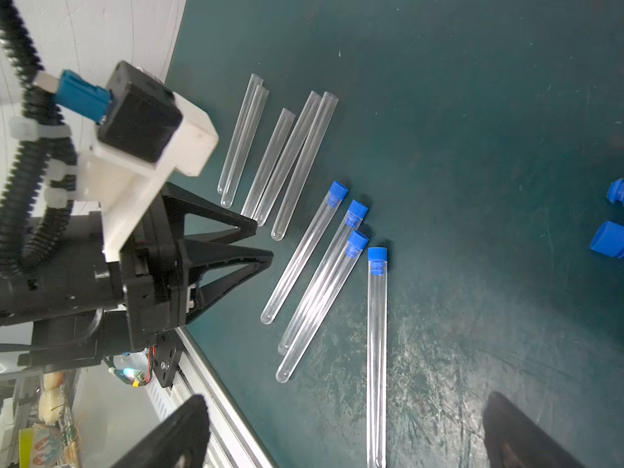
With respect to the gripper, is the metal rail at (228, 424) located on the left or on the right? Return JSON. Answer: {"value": "left"}
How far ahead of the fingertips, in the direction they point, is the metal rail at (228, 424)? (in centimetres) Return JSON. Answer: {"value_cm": 14.9}
